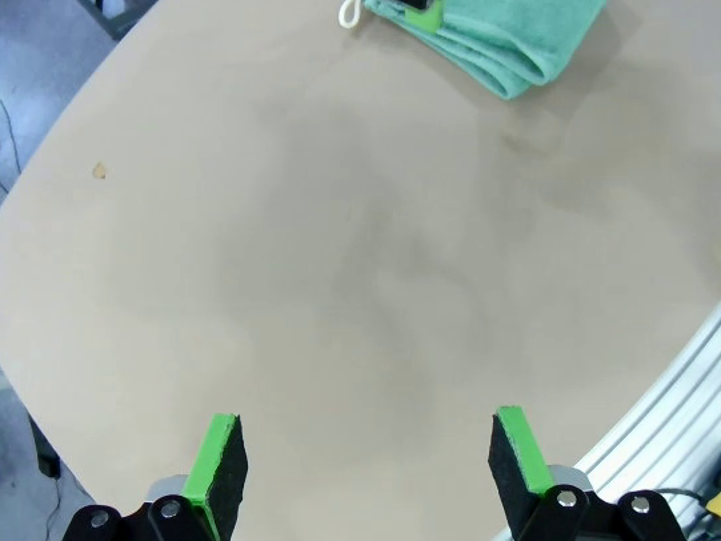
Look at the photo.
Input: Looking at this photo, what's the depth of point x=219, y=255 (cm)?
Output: 40.0 centimeters or so.
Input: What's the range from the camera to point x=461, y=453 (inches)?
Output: Close to 14.2 inches.
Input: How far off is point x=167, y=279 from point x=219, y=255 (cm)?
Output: About 5.6 centimeters apart.
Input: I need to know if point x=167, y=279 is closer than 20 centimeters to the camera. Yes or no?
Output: No
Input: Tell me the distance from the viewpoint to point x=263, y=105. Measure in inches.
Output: Its depth is about 15.8 inches.
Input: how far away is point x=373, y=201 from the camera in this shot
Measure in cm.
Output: It's 38.1 centimeters away.
